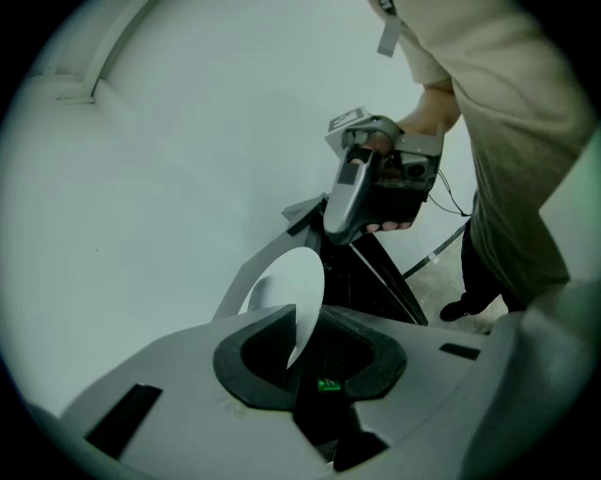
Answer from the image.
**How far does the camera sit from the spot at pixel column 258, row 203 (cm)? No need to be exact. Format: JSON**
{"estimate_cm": 61}

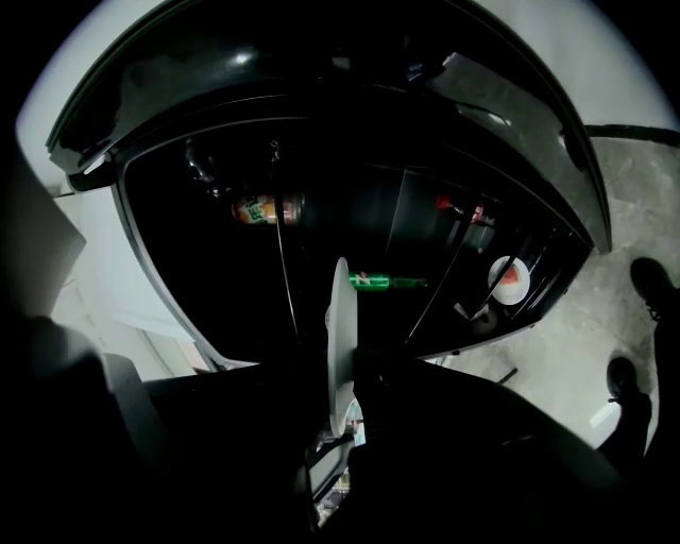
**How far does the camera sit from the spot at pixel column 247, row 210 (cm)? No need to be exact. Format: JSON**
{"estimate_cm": 22}

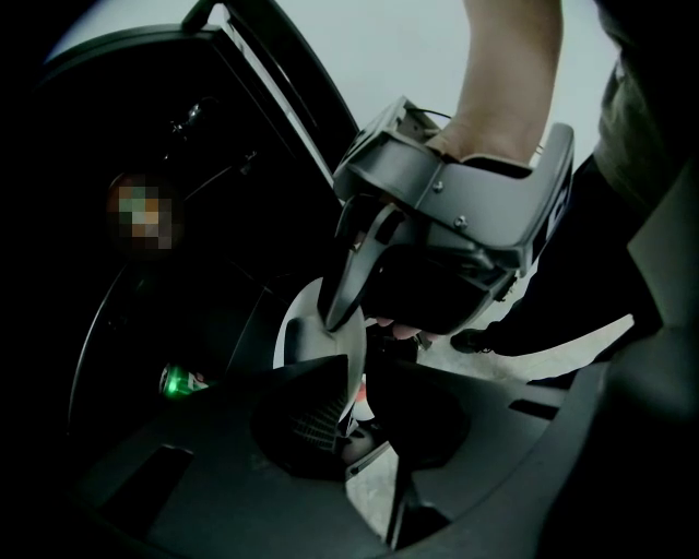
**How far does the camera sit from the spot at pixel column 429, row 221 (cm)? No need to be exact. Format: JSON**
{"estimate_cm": 9}

